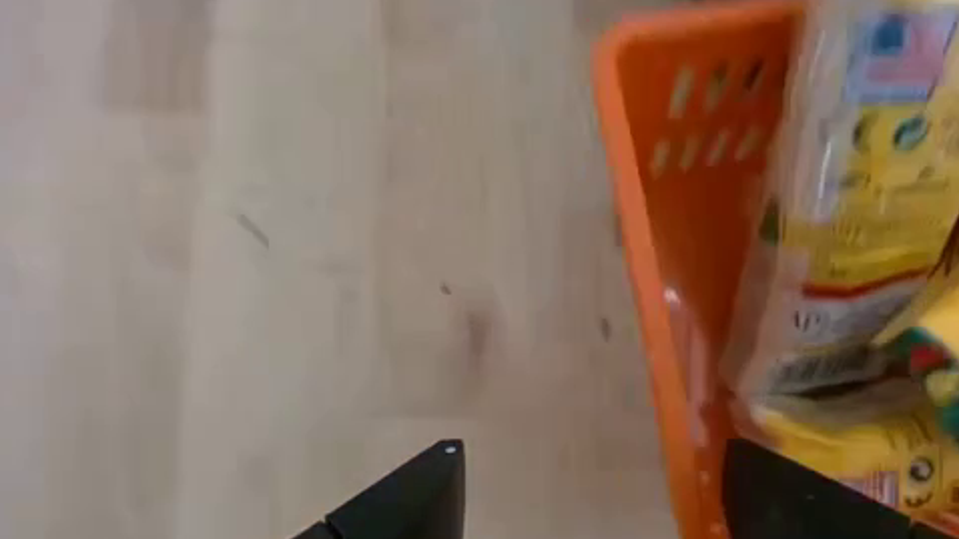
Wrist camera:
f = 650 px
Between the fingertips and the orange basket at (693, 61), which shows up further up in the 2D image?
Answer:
The orange basket at (693, 61).
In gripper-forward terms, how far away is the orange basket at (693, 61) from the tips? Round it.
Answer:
Approx. 3 cm.
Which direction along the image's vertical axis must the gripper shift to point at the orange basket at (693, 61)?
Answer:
Up.
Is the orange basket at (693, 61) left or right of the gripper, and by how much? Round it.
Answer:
2 cm to the right.
